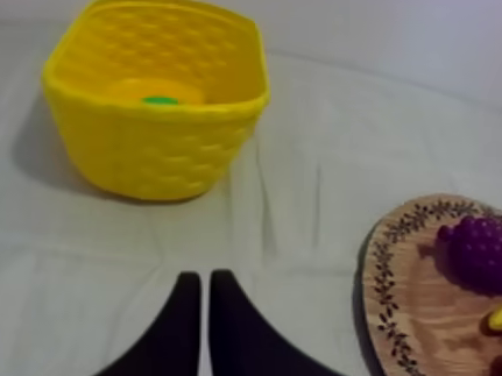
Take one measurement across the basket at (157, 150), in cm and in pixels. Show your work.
Actual size: about 18.2 cm
Edges: (43, 87), (263, 109)
Size in the image = sqrt((263 - 43)^2 + (109 - 87)^2) = 221 px
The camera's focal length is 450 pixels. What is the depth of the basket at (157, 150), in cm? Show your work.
Depth = focal length * actual size / size in the image = 450 * 18.2 / 221 = 37.1 cm
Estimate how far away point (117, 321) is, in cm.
34.1
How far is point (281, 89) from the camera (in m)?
0.60
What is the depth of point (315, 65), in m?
0.66
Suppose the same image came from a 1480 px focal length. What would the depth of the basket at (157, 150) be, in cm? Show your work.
Depth = focal length * actual size / size in the image = 1480 * 18.2 / 221 = 121.9 cm
